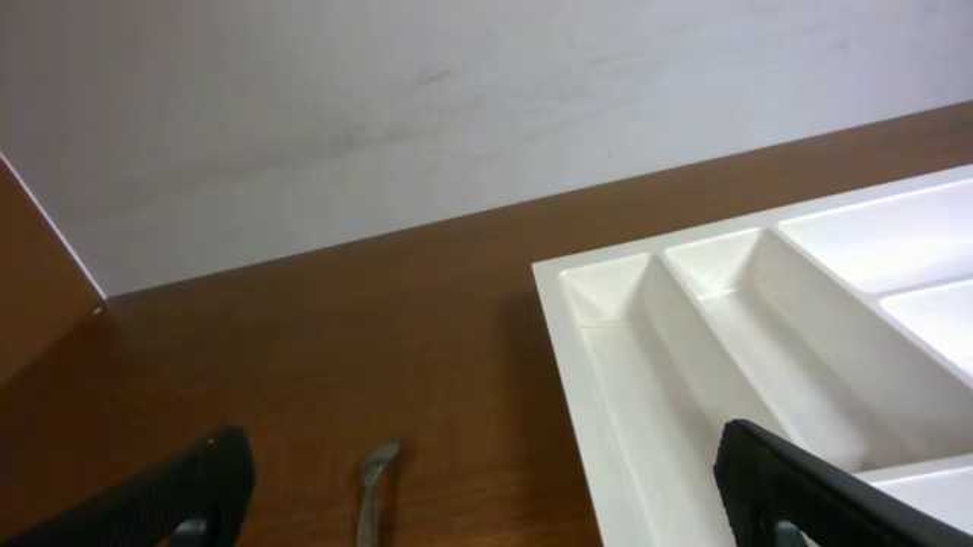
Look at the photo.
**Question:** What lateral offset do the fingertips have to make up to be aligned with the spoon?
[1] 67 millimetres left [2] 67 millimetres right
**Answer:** 1

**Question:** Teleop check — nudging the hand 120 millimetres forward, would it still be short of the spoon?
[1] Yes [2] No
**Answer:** 1

